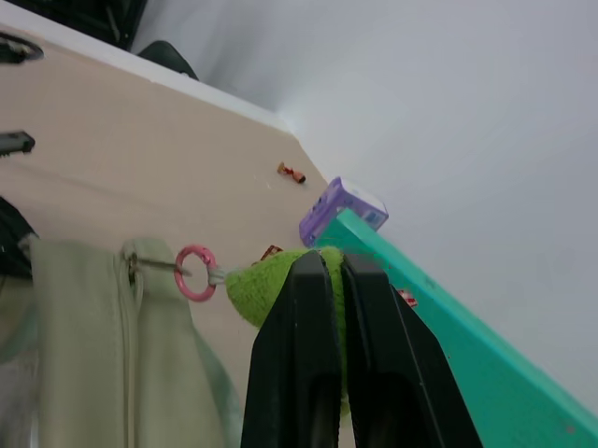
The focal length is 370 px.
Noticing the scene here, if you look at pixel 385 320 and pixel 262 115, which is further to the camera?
pixel 262 115

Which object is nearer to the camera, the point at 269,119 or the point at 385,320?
the point at 385,320

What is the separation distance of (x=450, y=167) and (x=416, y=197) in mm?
81

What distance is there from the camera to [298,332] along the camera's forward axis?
0.063m

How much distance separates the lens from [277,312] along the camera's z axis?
0.074m

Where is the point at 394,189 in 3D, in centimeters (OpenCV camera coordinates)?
(19.7, -6.5, 72.2)

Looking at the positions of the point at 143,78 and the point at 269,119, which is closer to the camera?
the point at 143,78

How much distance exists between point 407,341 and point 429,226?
25.05 inches

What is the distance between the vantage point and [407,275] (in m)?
0.365

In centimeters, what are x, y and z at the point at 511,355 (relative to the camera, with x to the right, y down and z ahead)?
(21.3, 13.0, 35.7)

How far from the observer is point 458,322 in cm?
35.9

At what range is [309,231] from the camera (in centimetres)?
60.0

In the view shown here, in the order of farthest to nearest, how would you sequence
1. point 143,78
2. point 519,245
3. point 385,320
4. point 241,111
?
point 241,111 → point 143,78 → point 519,245 → point 385,320

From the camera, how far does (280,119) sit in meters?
1.009

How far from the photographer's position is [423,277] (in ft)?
1.254

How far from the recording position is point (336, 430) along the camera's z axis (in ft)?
0.202

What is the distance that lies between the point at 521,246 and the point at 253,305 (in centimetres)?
56.6

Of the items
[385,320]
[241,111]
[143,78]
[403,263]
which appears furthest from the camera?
[241,111]

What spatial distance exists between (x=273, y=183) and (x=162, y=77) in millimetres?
347

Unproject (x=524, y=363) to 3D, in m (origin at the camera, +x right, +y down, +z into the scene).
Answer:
(0.228, 0.140, 0.360)

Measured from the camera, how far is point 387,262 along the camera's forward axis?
14.45 inches

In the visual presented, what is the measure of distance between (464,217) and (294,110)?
0.538 metres

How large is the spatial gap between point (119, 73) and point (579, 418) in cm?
82.0
